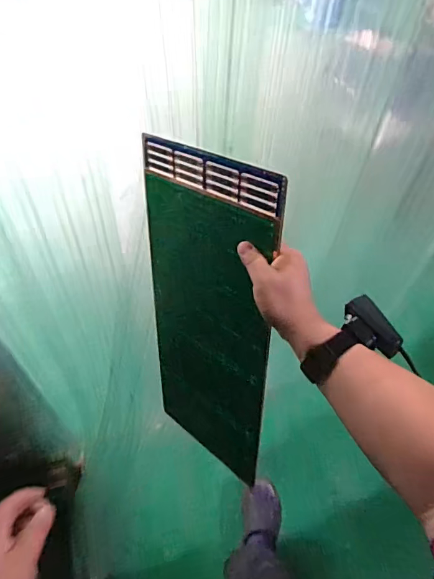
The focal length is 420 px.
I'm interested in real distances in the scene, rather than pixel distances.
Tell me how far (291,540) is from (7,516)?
3.639 feet

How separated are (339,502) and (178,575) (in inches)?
20.38

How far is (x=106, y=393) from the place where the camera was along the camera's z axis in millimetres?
916

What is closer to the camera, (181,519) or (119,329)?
(119,329)

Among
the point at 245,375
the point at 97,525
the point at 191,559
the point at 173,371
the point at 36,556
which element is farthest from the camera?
the point at 191,559

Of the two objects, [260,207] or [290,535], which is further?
[290,535]

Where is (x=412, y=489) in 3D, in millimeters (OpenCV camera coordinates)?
(170, 174, 369)

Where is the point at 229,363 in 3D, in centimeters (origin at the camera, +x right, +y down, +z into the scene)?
(1.8, 11.3, 64.6)

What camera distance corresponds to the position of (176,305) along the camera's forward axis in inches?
26.83

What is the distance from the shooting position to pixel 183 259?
627mm

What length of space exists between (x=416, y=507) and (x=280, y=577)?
98.8cm

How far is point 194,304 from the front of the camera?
2.137 feet

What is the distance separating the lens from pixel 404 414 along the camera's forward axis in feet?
1.180

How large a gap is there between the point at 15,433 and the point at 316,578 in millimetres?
976

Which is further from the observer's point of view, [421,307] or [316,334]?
[421,307]

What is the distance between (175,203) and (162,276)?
14.1 centimetres

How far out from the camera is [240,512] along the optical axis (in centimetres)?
123.3

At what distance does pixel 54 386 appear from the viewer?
908 mm

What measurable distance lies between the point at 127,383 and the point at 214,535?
2.157ft

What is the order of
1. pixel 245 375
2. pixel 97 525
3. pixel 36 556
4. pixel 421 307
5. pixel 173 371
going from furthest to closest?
pixel 421 307 > pixel 97 525 > pixel 173 371 > pixel 245 375 > pixel 36 556

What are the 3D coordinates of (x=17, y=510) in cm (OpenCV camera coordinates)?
(-22.5, 24.8, 47.7)

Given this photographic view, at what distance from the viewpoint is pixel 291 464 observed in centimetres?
136.9

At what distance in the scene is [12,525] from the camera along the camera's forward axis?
468mm
